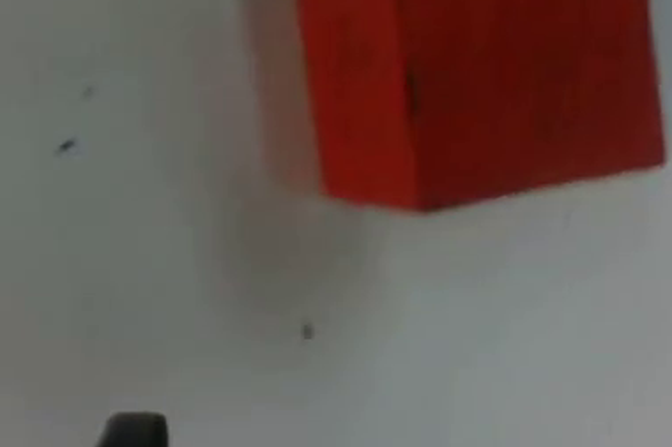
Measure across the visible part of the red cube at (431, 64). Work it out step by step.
Actual size ≈ 6.6 cm
Edges: (310, 81), (650, 34)
Size in pixels = sqrt((650 - 310)^2 + (81 - 34)^2) = 343 px
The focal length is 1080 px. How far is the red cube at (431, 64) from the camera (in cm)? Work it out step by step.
Distance = focal length * actual size / size in pixels = 1080 * 6.6 / 343 = 20.8 cm
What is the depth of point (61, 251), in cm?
22.4
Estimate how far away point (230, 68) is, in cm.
23.0
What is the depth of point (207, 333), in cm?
23.1
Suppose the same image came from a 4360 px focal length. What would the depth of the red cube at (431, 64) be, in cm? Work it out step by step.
Distance = focal length * actual size / size in pixels = 4360 * 6.6 / 343 = 83.9 cm
